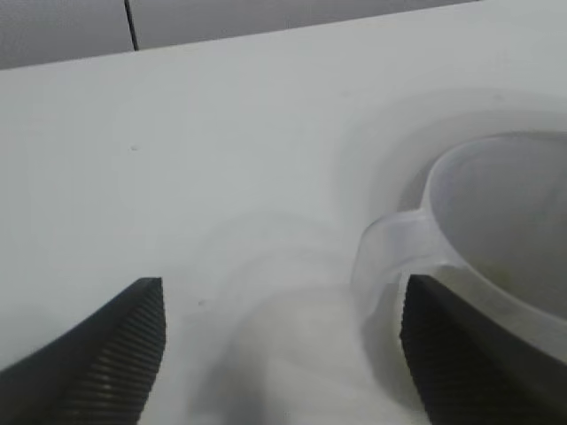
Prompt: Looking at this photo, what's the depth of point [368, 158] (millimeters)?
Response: Somewhere near 277 mm.

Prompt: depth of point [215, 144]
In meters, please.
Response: About 0.280 m.

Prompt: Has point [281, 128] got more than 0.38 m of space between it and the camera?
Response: Nope.

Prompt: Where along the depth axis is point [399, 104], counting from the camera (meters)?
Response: Its depth is about 0.320 m.

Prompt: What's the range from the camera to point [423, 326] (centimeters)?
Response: It's 10.9 cm away.

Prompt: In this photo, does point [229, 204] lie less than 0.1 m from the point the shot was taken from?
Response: Nope.

